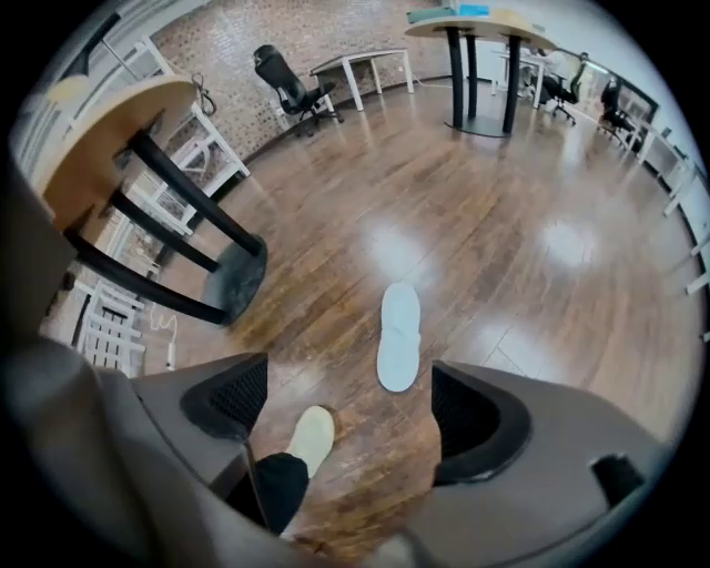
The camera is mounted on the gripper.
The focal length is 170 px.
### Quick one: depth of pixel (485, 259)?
~488 mm

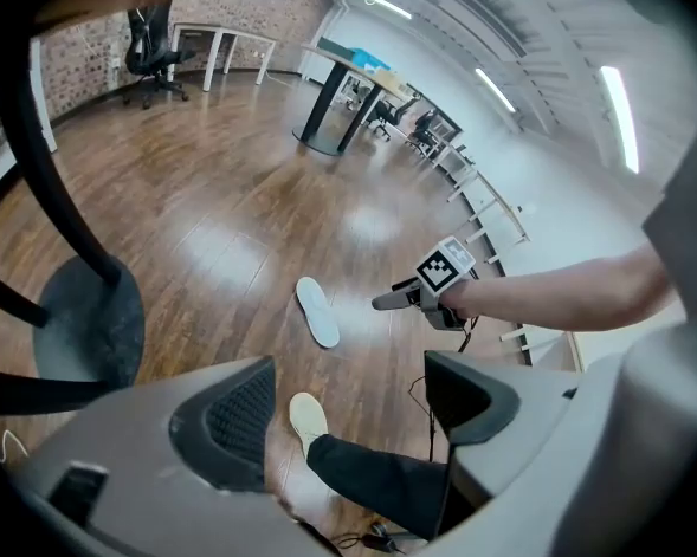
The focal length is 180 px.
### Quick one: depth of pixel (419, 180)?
~2741 mm

